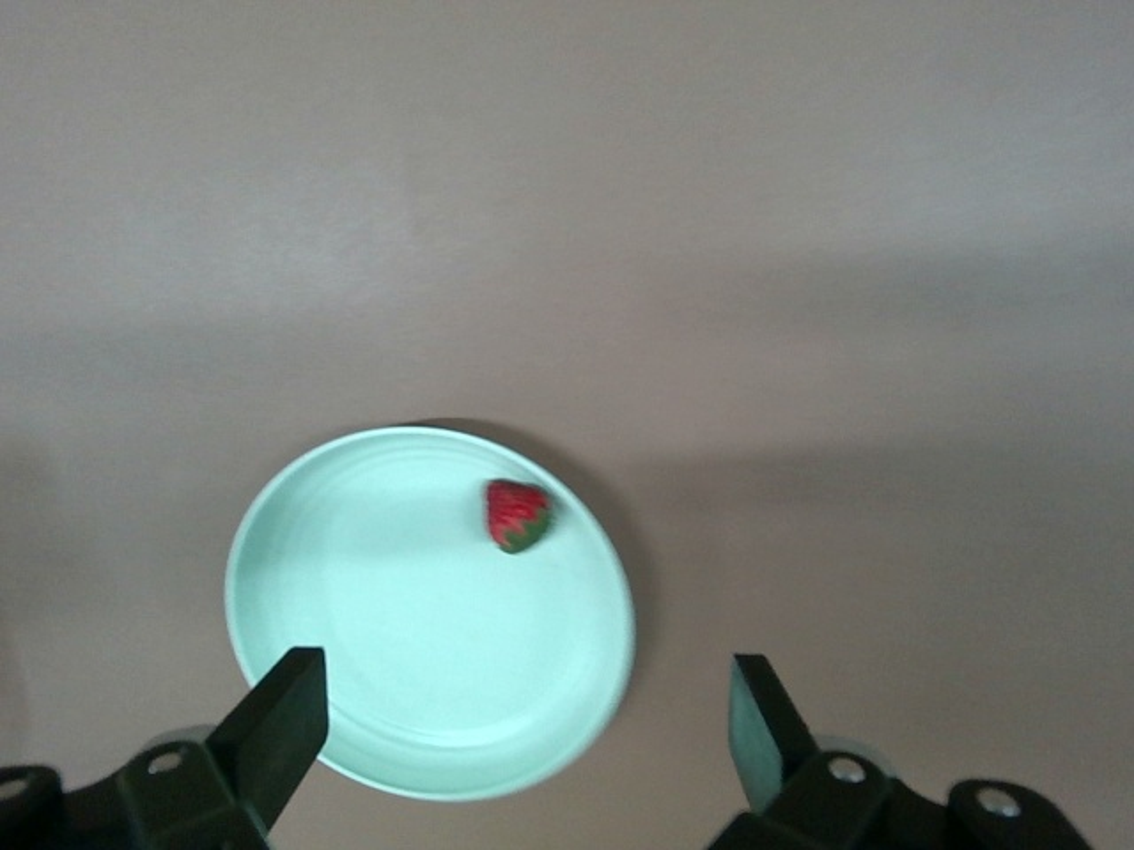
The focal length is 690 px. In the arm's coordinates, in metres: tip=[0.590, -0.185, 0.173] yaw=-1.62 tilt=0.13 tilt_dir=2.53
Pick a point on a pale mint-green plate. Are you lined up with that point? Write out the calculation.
Pale mint-green plate: at (479, 659)
Where the gripper would land: (572, 506)
Error right in the image ≈ -0.053 m
Error up in the image ≈ -0.091 m
Image right, in the arm's axes = (cos(yaw), sin(yaw)) = (cos(-1.62), sin(-1.62)) = (-0.049, -0.999)
Image up, in the arm's axes = (-sin(yaw), cos(yaw)) = (0.999, -0.049)
Move = error right · image right + error up · image up = -0.053 · (-0.049, -0.999) + (-0.091) · (0.999, -0.049) = (-0.088, 0.057) m
Goal = tip + move = (0.590, -0.185) + (-0.088, 0.057) = (0.502, -0.128) m
Length of the move = √((-0.088)² + 0.057²) = 0.105 m
Lined up (within 0.02 m)? 0.105 ≥ 0.02, so no
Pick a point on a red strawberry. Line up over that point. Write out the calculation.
Red strawberry: at (518, 505)
Where the gripper would land: (572, 506)
Error right in the image ≈ -0.025 m
Error up in the image ≈ 0.001 m
Image right, in the arm's axes = (cos(yaw), sin(yaw)) = (cos(-1.62), sin(-1.62)) = (-0.049, -0.999)
Image up, in the arm's axes = (-sin(yaw), cos(yaw)) = (0.999, -0.049)
Move = error right · image right + error up · image up = -0.025 · (-0.049, -0.999) + 0.001 · (0.999, -0.049) = (0.002, 0.025) m
Goal = tip + move = (0.590, -0.185) + (0.002, 0.025) = (0.592, -0.160) m
Length of the move = √(0.002² + 0.025²) = 0.025 m
Lined up to begin with (within 0.02 m)? 0.025 ≥ 0.02, so no
